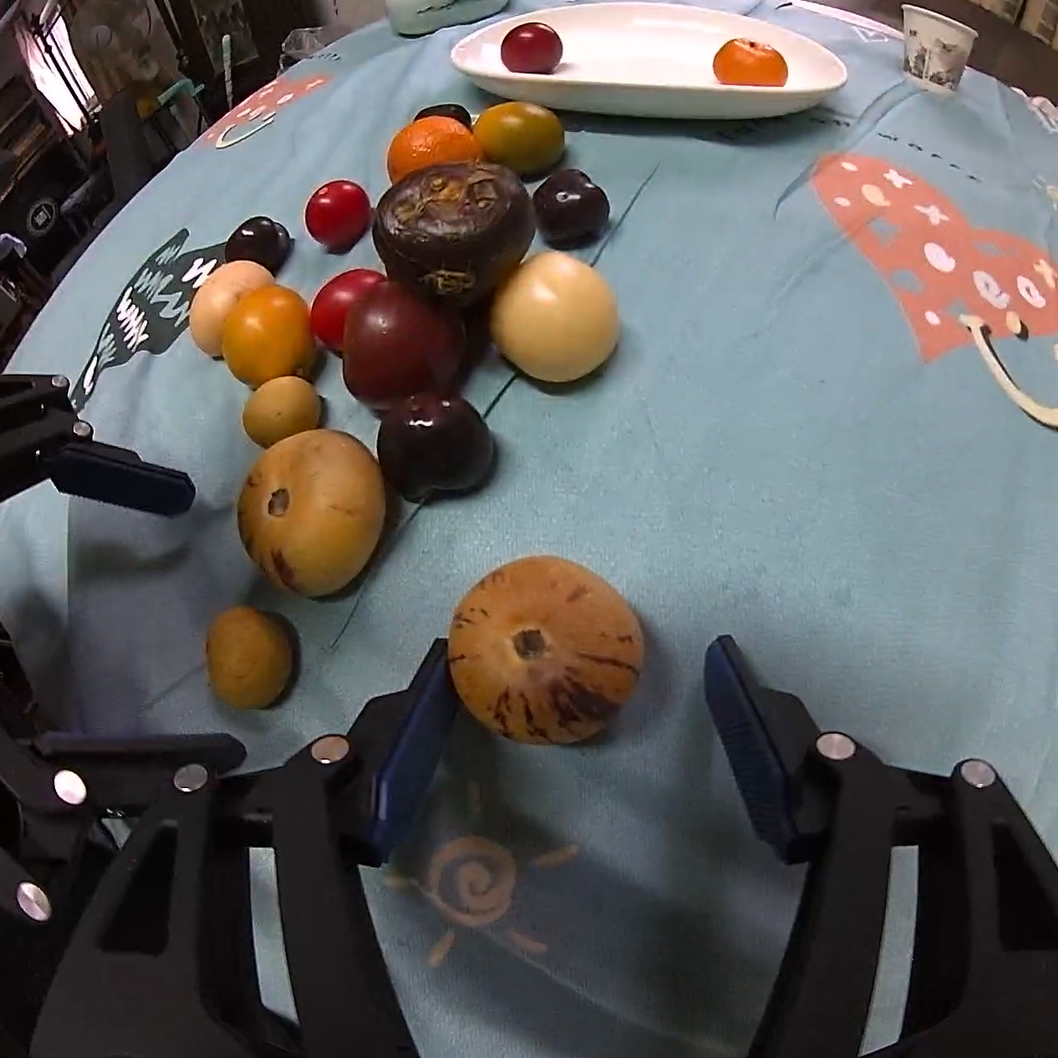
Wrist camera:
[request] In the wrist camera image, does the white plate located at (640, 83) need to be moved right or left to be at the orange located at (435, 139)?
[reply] Left.
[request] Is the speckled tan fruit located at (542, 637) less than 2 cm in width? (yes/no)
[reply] No.
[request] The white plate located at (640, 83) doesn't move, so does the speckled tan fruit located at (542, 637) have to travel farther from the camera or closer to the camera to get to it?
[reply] Farther.
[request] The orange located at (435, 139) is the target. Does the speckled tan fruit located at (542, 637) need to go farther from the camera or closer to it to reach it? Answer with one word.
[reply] Farther.
